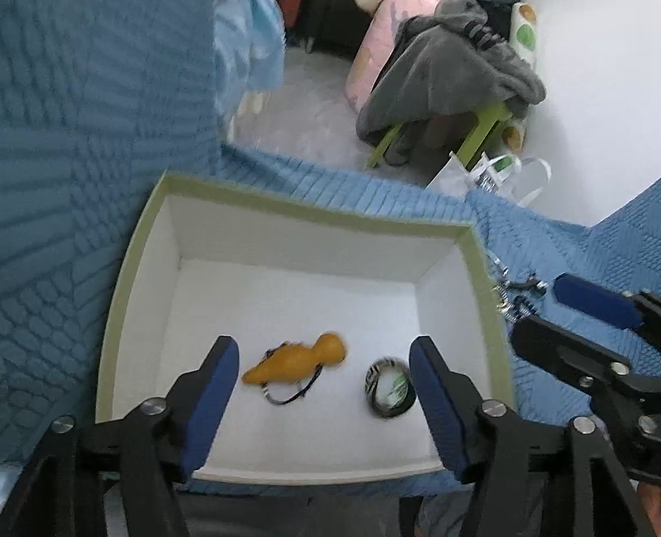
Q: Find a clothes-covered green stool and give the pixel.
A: (x=484, y=128)
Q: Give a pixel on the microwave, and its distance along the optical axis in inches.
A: not in frame
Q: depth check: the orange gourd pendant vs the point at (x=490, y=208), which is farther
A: the point at (x=490, y=208)
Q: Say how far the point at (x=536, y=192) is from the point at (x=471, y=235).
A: roughly 23.4 inches
